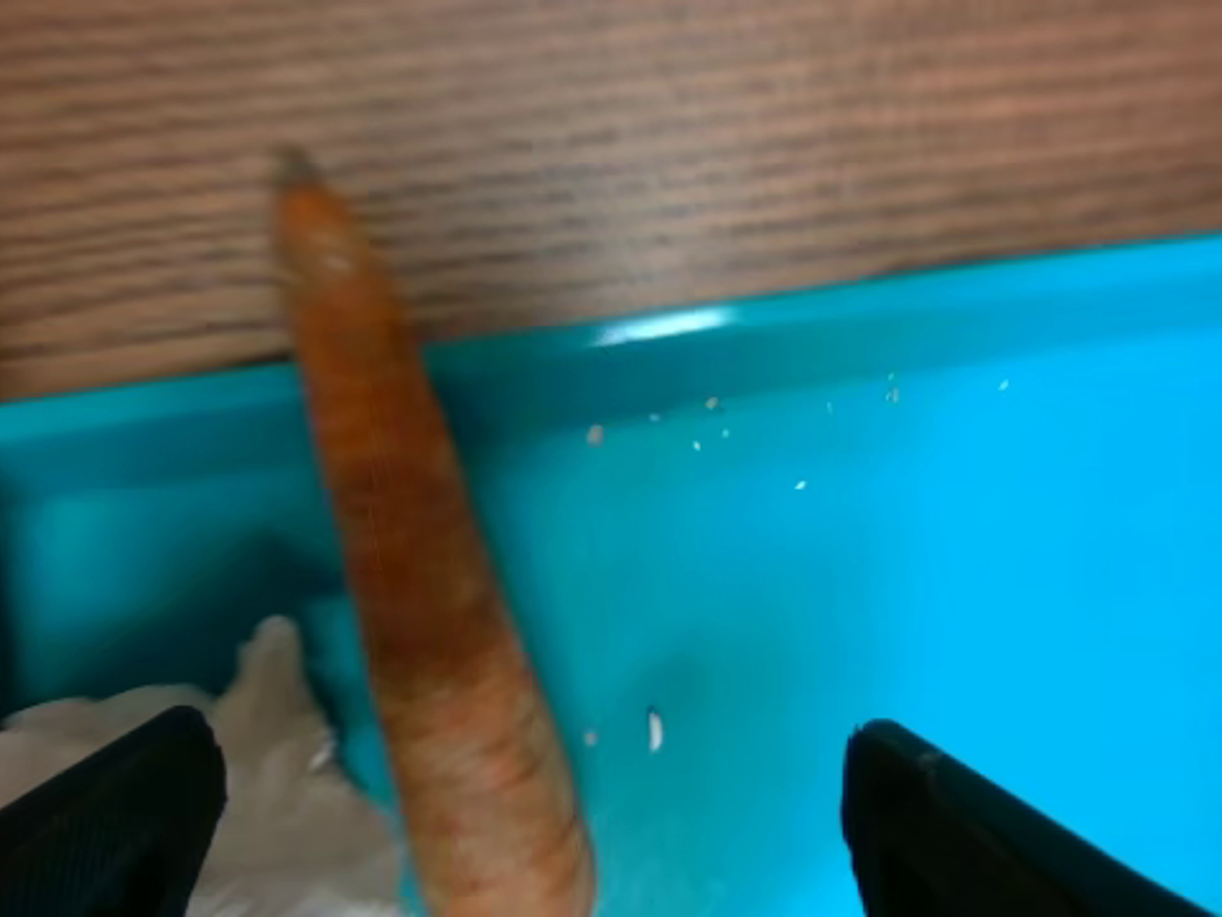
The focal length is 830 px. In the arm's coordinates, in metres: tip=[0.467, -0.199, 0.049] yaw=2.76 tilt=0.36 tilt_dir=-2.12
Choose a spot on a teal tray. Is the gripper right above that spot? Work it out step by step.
Teal tray: at (981, 533)
Going straight down, the gripper lands at: (517, 687)
Gap right in the image ≈ 0.083 m
Gap up in the image ≈ 0.017 m
Image right, in the arm's axes = (cos(yaw), sin(yaw)) = (cos(2.76), sin(2.76)) = (-0.928, 0.372)
Image up, in the arm's axes = (-sin(yaw), cos(yaw)) = (-0.372, -0.928)
Move = gap right · image right + gap up · image up = 0.083 · (-0.928, 0.372) + 0.017 · (-0.372, -0.928) = (-0.083, 0.015) m
Goal = tip + move = (0.467, -0.199) + (-0.083, 0.015) = (0.384, -0.184) m
Length of the move = √((-0.083)² + 0.015²) = 0.084 m
Lined up (within 0.02 m)? 0.084 ≥ 0.02, so no
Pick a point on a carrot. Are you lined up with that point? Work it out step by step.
Carrot: at (477, 760)
Going straight down, the gripper lands at: (517, 687)
Gap right in the image ≈ -0.005 m
Gap up in the image ≈ -0.009 m
Image right, in the arm's axes = (cos(yaw), sin(yaw)) = (cos(2.76), sin(2.76)) = (-0.928, 0.372)
Image up, in the arm's axes = (-sin(yaw), cos(yaw)) = (-0.372, -0.928)
Move = gap right · image right + gap up · image up = -0.005 · (-0.928, 0.372) + (-0.009) · (-0.372, -0.928) = (0.008, 0.006) m
Goal = tip + move = (0.467, -0.199) + (0.008, 0.006) = (0.475, -0.193) m
Length of the move = √(0.008² + 0.006²) = 0.010 m
Lined up (within 0.02 m)? 0.010 < 0.02, so yes
